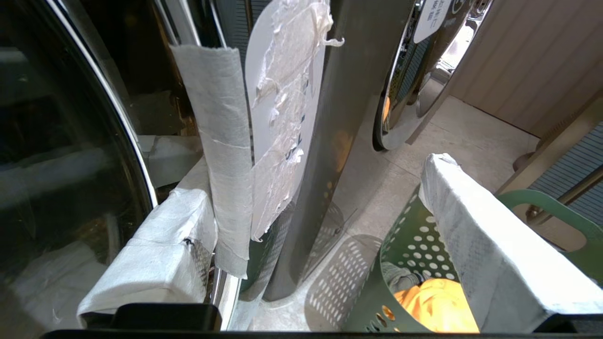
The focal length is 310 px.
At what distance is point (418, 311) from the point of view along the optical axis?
0.459m
